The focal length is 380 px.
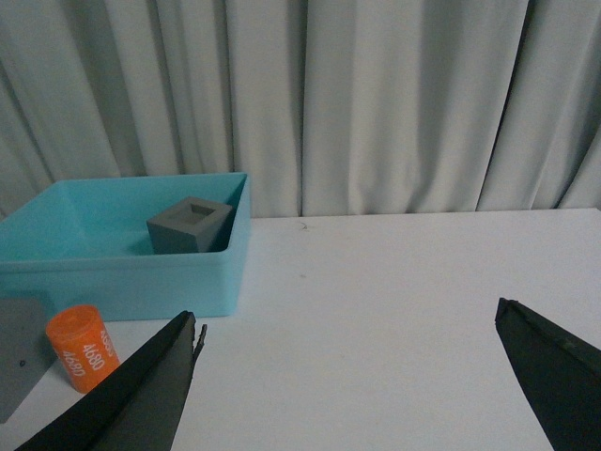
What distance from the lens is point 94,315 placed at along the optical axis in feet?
1.196

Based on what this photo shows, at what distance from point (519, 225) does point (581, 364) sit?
26.13 inches

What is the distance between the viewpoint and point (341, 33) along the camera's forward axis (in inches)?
19.91

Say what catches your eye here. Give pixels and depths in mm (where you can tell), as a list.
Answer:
- orange cylinder (83, 347): 351 mm
- blue box (123, 283)

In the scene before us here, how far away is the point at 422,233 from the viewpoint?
634 millimetres

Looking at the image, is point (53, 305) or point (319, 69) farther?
point (319, 69)

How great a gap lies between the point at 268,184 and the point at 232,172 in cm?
6.5

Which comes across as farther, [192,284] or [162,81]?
[162,81]

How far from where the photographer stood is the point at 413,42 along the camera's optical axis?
1.757 feet

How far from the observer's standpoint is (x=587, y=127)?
61.3 cm

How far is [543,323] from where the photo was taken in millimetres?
86

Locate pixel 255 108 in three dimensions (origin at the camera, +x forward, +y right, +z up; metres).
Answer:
(0.580, -0.071, 0.189)

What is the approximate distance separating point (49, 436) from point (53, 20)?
0.621m

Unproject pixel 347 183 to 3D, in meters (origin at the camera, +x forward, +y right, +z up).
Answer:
(0.651, 0.080, 0.081)

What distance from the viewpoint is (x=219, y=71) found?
55.5cm

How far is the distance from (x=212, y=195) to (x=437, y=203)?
0.403 meters

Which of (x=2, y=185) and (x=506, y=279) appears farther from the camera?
(x=2, y=185)

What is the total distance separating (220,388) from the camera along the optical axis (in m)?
0.387
